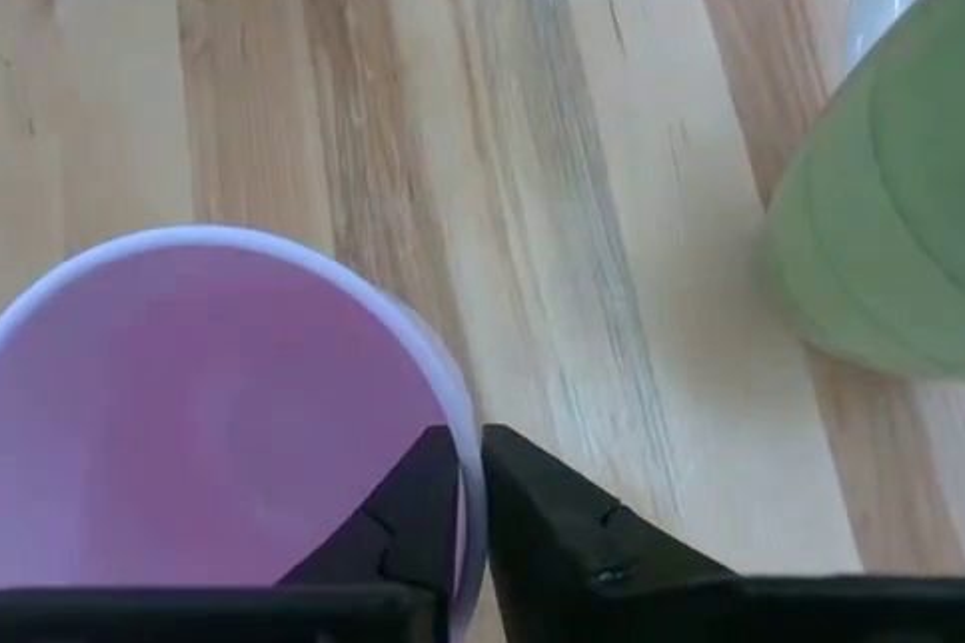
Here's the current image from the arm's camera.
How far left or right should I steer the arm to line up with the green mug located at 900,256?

8.5 cm right

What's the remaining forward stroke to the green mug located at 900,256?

2.5 cm

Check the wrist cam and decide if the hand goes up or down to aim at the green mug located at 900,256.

Up

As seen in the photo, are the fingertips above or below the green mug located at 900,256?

Below

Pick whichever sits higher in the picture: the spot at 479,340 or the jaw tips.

The spot at 479,340

